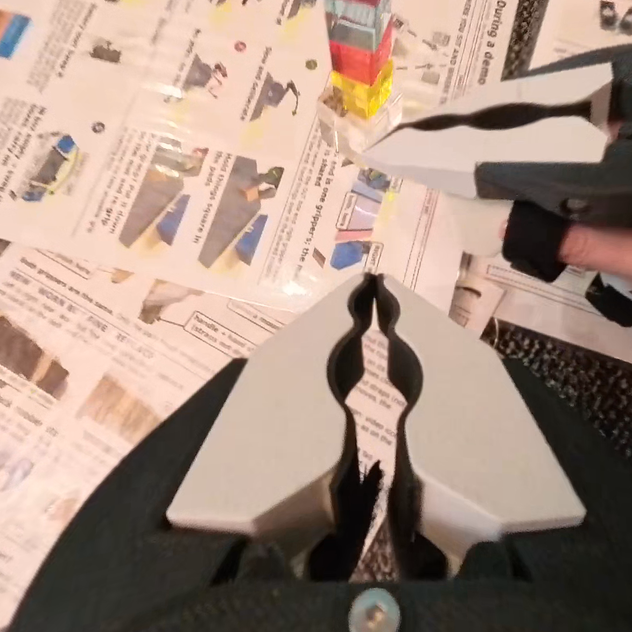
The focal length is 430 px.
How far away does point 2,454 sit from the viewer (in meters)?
0.27

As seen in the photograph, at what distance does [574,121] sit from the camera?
0.14 meters

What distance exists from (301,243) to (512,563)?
0.795ft

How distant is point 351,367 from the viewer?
10.3 centimetres

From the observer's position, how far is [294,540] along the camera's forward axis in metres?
0.07

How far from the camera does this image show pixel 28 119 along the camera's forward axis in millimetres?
324

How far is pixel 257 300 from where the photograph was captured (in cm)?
27.7

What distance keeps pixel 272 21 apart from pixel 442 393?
334 millimetres

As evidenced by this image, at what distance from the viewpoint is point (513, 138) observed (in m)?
0.15

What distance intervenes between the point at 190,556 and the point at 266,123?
0.29 m

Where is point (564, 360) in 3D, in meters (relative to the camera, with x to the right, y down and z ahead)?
(0.155, 0.028, 0.248)

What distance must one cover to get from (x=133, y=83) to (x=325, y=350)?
30.5cm

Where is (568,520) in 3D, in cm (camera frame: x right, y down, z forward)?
(3.8, 3.1, 5.9)

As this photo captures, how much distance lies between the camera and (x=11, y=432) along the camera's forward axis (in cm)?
27.6

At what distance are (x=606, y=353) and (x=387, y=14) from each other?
22.3cm

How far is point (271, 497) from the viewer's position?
6.9 cm

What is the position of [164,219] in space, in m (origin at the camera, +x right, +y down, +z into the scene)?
(-0.093, -0.061, 0.297)
